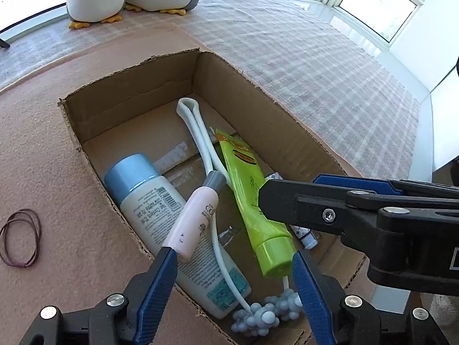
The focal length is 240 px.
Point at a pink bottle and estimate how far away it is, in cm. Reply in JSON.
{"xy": [190, 225], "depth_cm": 15.3}
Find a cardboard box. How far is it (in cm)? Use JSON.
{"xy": [125, 113], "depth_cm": 22.8}
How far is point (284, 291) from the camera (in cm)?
16.6
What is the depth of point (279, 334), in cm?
15.7
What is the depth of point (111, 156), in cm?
21.3
